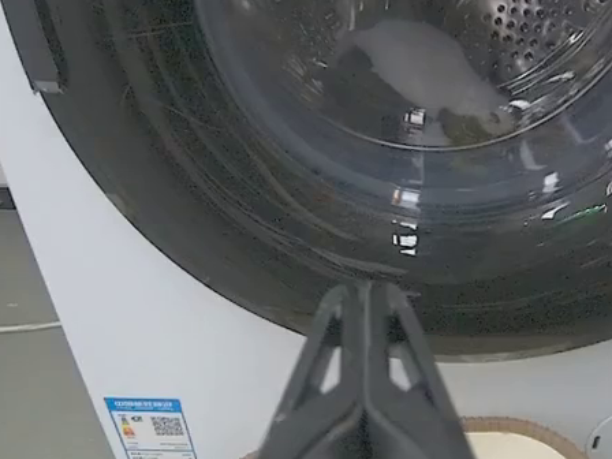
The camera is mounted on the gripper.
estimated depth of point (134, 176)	0.431 m
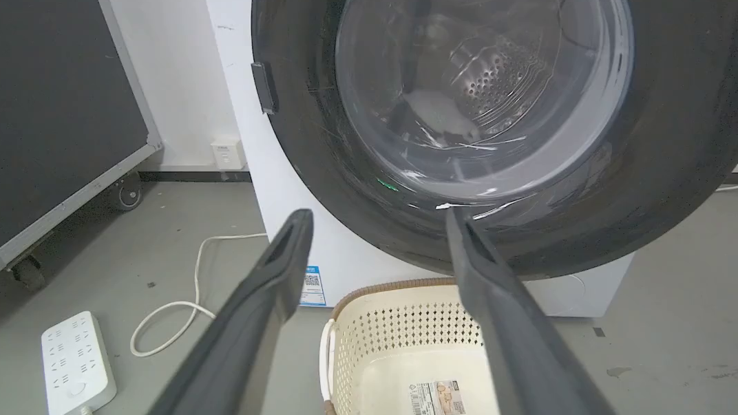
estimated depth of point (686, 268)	0.711 m
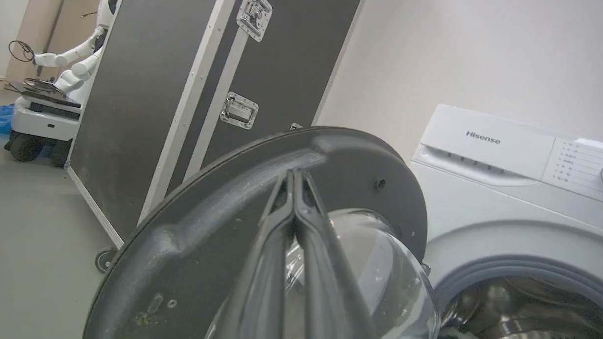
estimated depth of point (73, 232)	1.022 m
